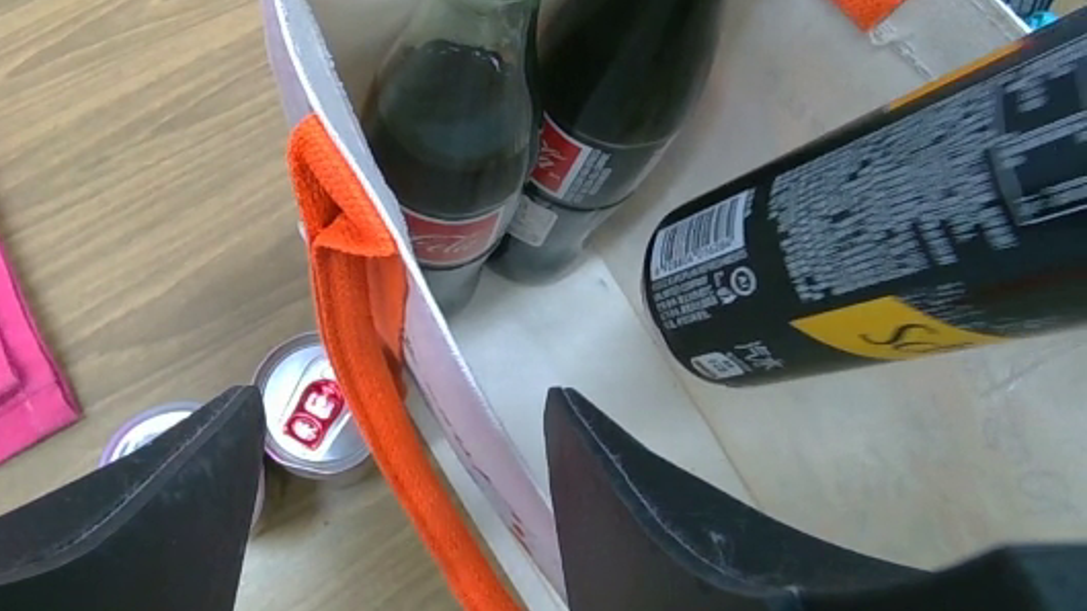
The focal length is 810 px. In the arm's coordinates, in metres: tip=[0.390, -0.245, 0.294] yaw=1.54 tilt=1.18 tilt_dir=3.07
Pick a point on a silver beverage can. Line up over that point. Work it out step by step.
Silver beverage can: at (314, 439)
Going straight down, the gripper lands at: (374, 499)
Gap right in the picture ≈ -0.023 m
Gap up in the picture ≈ 0.012 m
Picture right, in the arm's axes = (cos(yaw), sin(yaw)) = (cos(1.54), sin(1.54)) = (0.031, 1.000)
Picture up, in the arm's axes = (-sin(yaw), cos(yaw)) = (-1.000, 0.031)
Move = gap right × picture right + gap up × picture up = -0.023 × (0.031, 1.000) + 0.012 × (-1.000, 0.031) = (-0.013, -0.023) m
New position = tip + move = (0.390, -0.245) + (-0.013, -0.023) = (0.377, -0.268) m
Distance to move = √((-0.013)² + (-0.023)²) = 0.026 m
Lined up before moving (within 0.02 m)? 0.026 ≥ 0.02, so no
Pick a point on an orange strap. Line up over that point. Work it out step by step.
Orange strap: at (359, 286)
Going straight down, the gripper lands at: (374, 499)
Gap right in the picture ≈ -0.009 m
Gap up in the picture ≈ 0.039 m
Picture right, in the arm's axes = (cos(yaw), sin(yaw)) = (cos(1.54), sin(1.54)) = (0.031, 1.000)
Picture up, in the arm's axes = (-sin(yaw), cos(yaw)) = (-1.000, 0.031)
Move = gap right × picture right + gap up × picture up = -0.009 × (0.031, 1.000) + 0.039 × (-1.000, 0.031) = (-0.039, -0.008) m
New position = tip + move = (0.390, -0.245) + (-0.039, -0.008) = (0.351, -0.253) m
Distance to move = √((-0.039)² + (-0.008)²) = 0.040 m
Lined up before moving (within 0.02 m)? 0.040 ≥ 0.02, so no
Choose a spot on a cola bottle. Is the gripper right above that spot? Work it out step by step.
Cola bottle: at (452, 115)
Going straight down, the gripper lands at: (374, 499)
Gap right in the picture ≈ 0.016 m
Gap up in the picture ≈ 0.093 m
Picture right, in the arm's axes = (cos(yaw), sin(yaw)) = (cos(1.54), sin(1.54)) = (0.031, 1.000)
Picture up, in the arm's axes = (-sin(yaw), cos(yaw)) = (-1.000, 0.031)
Move = gap right × picture right + gap up × picture up = 0.016 × (0.031, 1.000) + 0.093 × (-1.000, 0.031) = (-0.093, 0.019) m
New position = tip + move = (0.390, -0.245) + (-0.093, 0.019) = (0.297, -0.226) m
Distance to move = √((-0.093)² + 0.019²) = 0.095 m
Lined up (within 0.02 m)? 0.095 ≥ 0.02, so no
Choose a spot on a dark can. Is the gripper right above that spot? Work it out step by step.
Dark can: at (919, 232)
Going straight down, the gripper lands at: (374, 499)
Gap right in the picture ≈ 0.097 m
Gap up in the picture ≈ 0.031 m
Picture right, in the arm's axes = (cos(yaw), sin(yaw)) = (cos(1.54), sin(1.54)) = (0.031, 1.000)
Picture up, in the arm's axes = (-sin(yaw), cos(yaw)) = (-1.000, 0.031)
Move = gap right × picture right + gap up × picture up = 0.097 × (0.031, 1.000) + 0.031 × (-1.000, 0.031) = (-0.028, 0.098) m
New position = tip + move = (0.390, -0.245) + (-0.028, 0.098) = (0.362, -0.147) m
Distance to move = √((-0.028)² + 0.098²) = 0.102 m
Lined up (within 0.02 m)? 0.102 ≥ 0.02, so no
